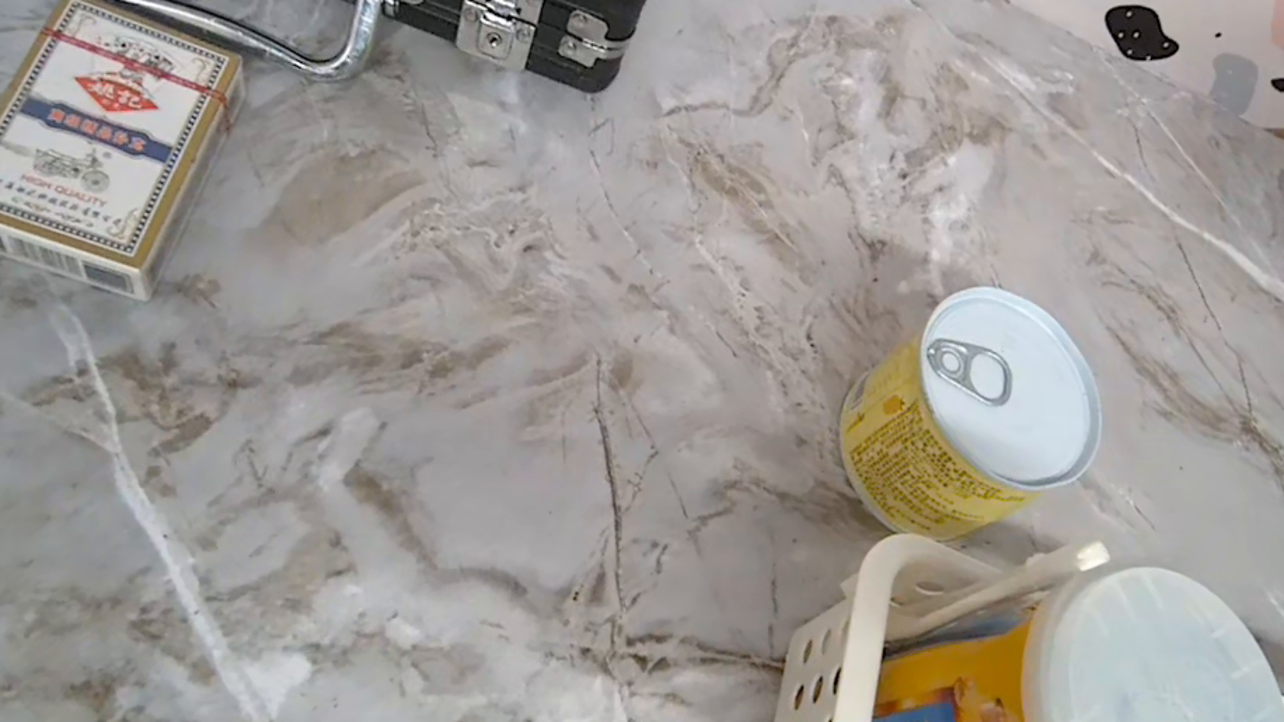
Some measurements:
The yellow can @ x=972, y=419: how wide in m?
0.094
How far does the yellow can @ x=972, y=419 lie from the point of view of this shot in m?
0.329
